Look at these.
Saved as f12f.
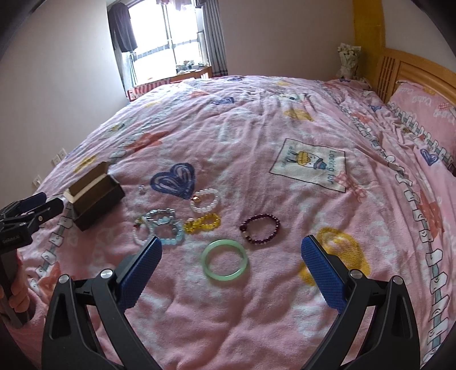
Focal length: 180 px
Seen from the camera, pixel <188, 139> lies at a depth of 53.3 centimetres.
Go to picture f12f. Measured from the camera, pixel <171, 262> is 26.6 centimetres away.
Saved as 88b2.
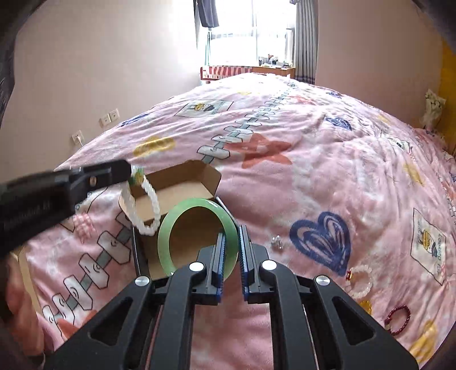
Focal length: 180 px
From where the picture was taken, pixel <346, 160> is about 40.4 centimetres away.
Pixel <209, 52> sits 231.3 centimetres from the camera.
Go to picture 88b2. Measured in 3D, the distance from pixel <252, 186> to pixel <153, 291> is 28.6 centimetres.
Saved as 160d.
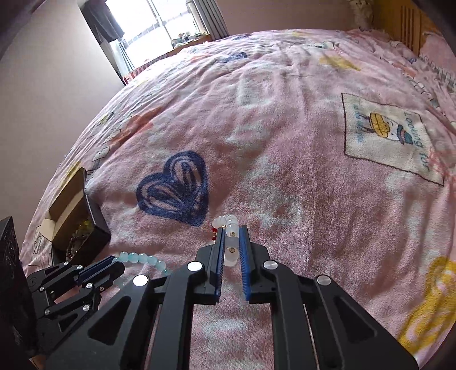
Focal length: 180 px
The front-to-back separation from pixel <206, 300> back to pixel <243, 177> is 14.0 centimetres.
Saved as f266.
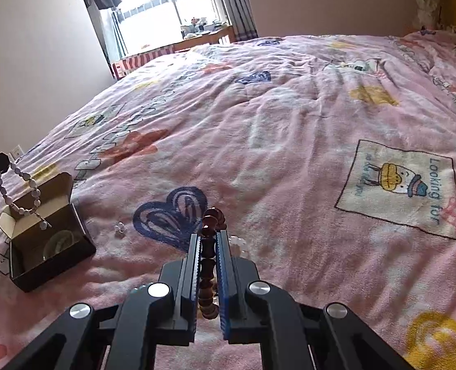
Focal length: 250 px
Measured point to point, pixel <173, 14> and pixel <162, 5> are 19.0 centimetres apart.
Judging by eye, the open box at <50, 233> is 36.4 centimetres from the camera.
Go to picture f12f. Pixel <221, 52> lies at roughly 190.7 centimetres from the camera.
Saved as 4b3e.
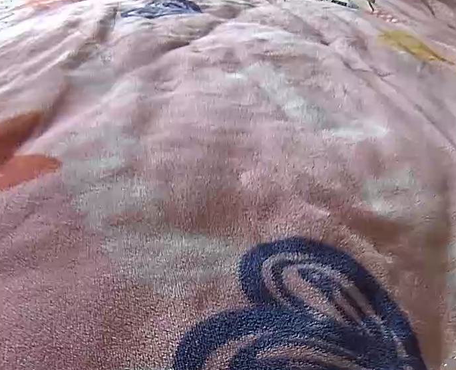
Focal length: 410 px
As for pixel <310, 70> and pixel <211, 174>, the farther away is pixel <310, 70>.
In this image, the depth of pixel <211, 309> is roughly 18.0 centimetres.
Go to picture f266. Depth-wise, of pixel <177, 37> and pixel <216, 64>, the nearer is pixel <216, 64>.
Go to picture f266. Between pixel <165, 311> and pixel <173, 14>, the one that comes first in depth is pixel <165, 311>.
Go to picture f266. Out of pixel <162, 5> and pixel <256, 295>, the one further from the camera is pixel <162, 5>.
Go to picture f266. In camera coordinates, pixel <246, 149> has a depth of 44.5 centimetres.
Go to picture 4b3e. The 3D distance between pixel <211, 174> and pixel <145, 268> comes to 8.1 centimetres.
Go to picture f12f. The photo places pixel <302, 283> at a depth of 21.8 centimetres.
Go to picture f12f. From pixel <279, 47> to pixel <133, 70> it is 248.9 centimetres.
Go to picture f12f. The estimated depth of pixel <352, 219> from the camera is 27.7 centimetres.
